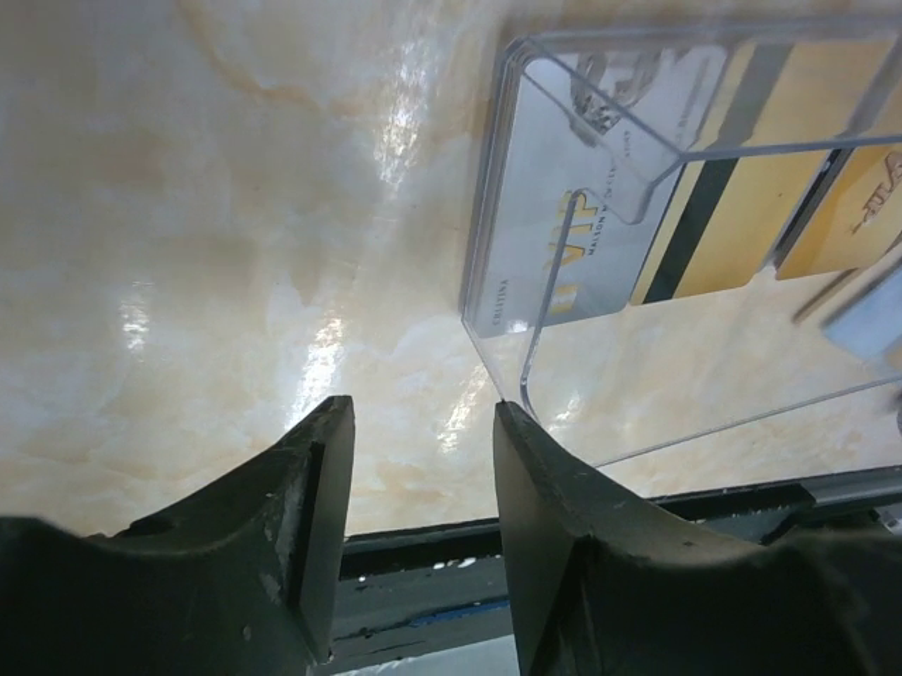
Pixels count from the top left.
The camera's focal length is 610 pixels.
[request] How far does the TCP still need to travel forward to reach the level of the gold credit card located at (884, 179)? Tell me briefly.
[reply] Estimated 4.2 inches.
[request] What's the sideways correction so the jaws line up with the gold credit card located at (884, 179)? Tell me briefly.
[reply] That's 6.8 inches to the right.
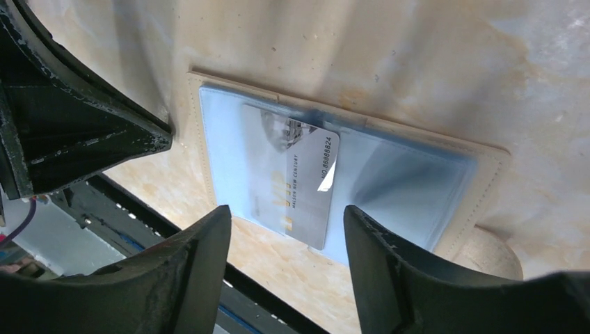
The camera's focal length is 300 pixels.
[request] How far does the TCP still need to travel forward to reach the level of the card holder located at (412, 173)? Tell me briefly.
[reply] Estimated 0.3 inches.
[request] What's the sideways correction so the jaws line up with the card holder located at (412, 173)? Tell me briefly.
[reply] That's 2.3 inches to the right.
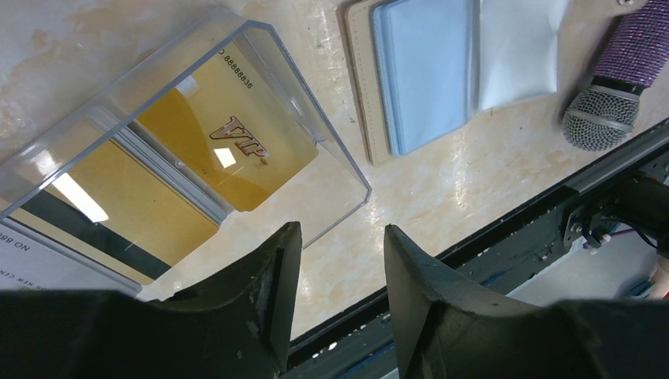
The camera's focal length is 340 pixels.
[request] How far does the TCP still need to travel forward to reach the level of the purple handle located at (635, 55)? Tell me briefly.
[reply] Estimated 6.4 inches.
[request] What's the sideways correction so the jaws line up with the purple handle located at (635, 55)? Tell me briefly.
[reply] That's 8.9 inches to the right.
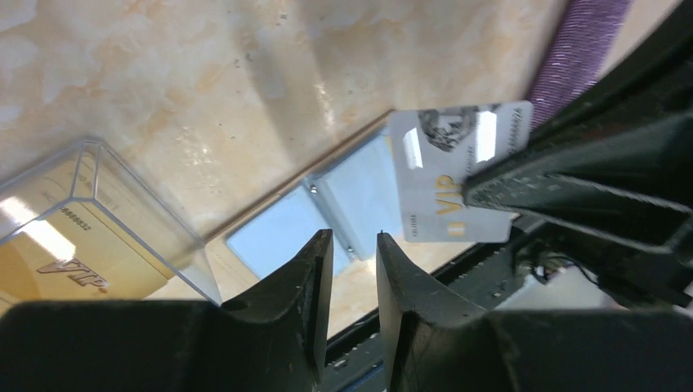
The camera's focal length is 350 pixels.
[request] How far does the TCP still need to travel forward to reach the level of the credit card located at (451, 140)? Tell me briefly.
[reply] Estimated 1.2 inches.
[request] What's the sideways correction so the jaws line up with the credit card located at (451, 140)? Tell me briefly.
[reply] That's 1.6 inches to the right.
